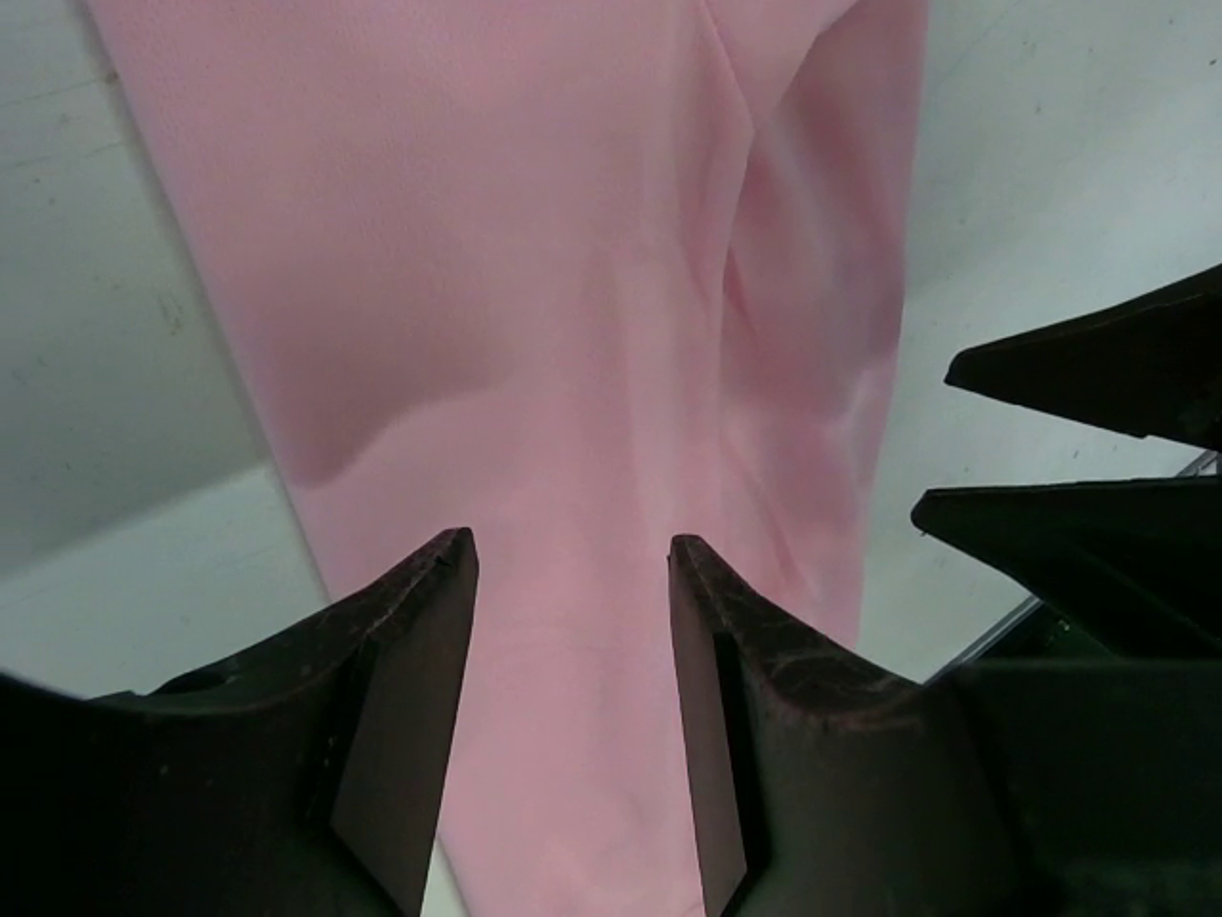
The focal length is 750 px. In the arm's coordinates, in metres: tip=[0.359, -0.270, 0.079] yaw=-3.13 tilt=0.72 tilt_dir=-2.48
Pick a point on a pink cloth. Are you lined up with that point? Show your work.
Pink cloth: at (548, 262)
Where the gripper would land if lowered straight down: (447, 445)
Gap right in the picture ≈ 0.029 m
Gap up in the picture ≈ 0.043 m
Picture right, in the arm's axes = (cos(yaw), sin(yaw)) = (cos(-3.13), sin(-3.13)) = (-1.000, -0.012)
Picture up, in the arm's axes = (-sin(yaw), cos(yaw)) = (0.012, -1.000)
Move = gap right × picture right + gap up × picture up = 0.029 × (-1.000, -0.012) + 0.043 × (0.012, -1.000) = (-0.028, -0.043) m
Target = tip + move = (0.359, -0.270) + (-0.028, -0.043) = (0.331, -0.313) m
Distance to move = √((-0.028)² + (-0.043)²) = 0.051 m
Lined up (within 0.02 m)? 0.051 ≥ 0.02, so no
